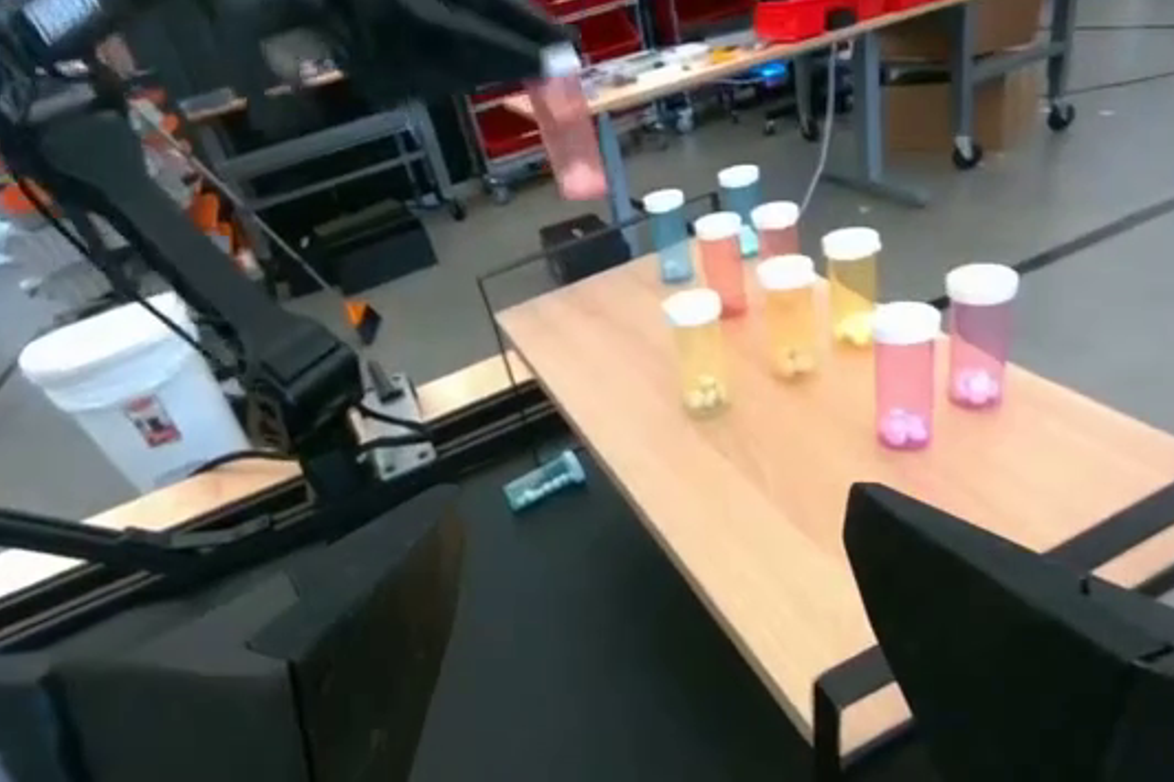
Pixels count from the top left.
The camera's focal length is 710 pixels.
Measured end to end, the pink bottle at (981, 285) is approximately 65 millimeters.
